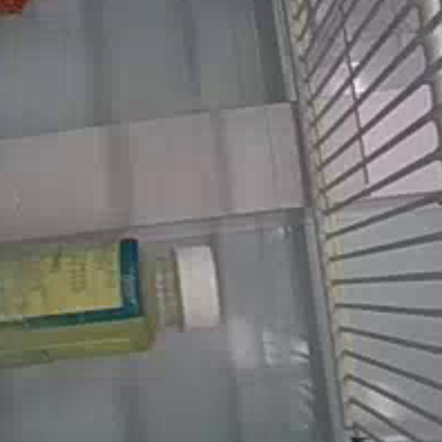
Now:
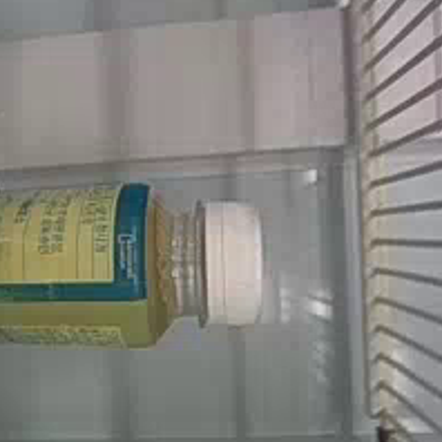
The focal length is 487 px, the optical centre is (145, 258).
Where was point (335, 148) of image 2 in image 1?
[297, 210]
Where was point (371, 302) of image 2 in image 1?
[336, 332]
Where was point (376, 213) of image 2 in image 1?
[332, 259]
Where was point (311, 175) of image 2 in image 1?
[280, 232]
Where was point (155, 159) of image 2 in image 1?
[152, 225]
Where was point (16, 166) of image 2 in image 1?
[42, 235]
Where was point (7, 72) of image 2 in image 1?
[28, 161]
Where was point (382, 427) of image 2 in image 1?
[356, 436]
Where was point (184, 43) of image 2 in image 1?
[170, 133]
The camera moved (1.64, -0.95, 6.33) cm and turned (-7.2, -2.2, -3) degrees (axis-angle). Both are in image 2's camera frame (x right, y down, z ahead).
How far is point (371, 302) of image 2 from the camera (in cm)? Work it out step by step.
Same point in image 1: (336, 332)
Lens distortion: small
Without the rotation = (336, 332) rotated by (7.2, 2.2, 3) degrees = (353, 281)
Disparity in y = 281 − 302 = -21 px
Pixels from centre = 281 − 258 = 23 px
Depth = (focal length × move down − pixels from centre × move ahead) ÷ disparity = (487 × (-0.95) − 23 × 6.33) ÷ (-21) = (-462.65 − 145.59) ÷ (-21) = -608.24 ÷ (-21) = 29.0 cm
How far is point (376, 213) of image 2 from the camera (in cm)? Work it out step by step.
Same point in image 1: (332, 259)
Lens distortion: small
Without the rotation = (332, 259) rotated by (7.2, 2.2, 3) degrees = (356, 208)
Disparity in x = 356 − 376 = -20 px
Pixels from centre = 356 − 145 = 211 px
Depth = (focal length × move right − pixels from centre × move ahead) ÷ disparity = (487 × 1.64 − 211 × 6.33) ÷ (-20) = (798.68 − 1335.63) ÷ (-20) = -536.95 ÷ (-20) = 26.8 cm
